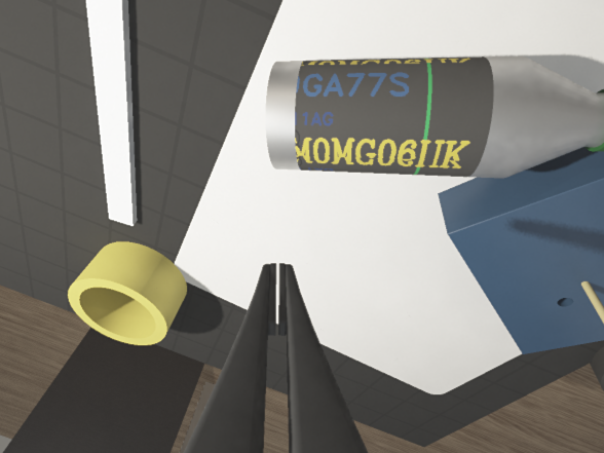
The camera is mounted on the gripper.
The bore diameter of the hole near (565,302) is 0.3 inches.
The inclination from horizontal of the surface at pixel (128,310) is 90°.
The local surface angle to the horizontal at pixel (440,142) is 2°.
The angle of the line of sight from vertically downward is 41°.
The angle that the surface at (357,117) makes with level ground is 24°.
